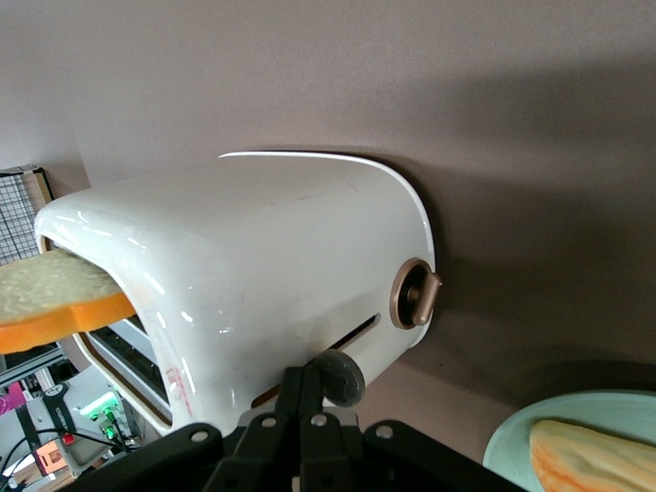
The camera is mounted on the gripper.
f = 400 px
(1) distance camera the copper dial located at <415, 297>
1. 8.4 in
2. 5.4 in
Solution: 1
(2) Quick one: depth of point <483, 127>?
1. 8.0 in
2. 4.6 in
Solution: 1
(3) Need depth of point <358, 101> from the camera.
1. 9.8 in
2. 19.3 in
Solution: 1
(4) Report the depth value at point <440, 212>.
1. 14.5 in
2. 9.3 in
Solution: 2
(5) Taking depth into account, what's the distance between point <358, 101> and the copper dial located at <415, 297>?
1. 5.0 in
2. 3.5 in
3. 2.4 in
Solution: 1
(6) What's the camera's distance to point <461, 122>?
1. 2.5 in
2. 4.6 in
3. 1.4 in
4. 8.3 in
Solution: 4
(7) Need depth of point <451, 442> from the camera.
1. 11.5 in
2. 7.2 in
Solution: 1
